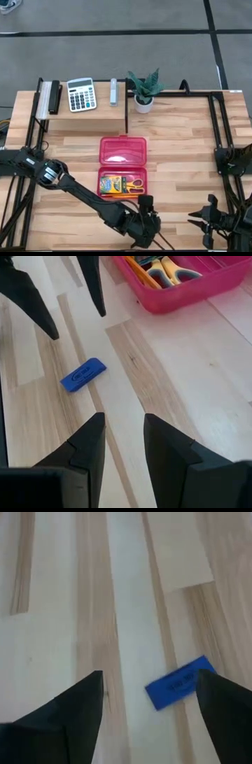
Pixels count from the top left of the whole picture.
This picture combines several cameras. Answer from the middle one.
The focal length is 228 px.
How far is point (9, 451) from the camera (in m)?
0.23
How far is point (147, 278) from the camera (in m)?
0.30
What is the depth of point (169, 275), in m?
0.30
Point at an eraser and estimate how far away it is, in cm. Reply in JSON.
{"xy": [83, 374], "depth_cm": 25.2}
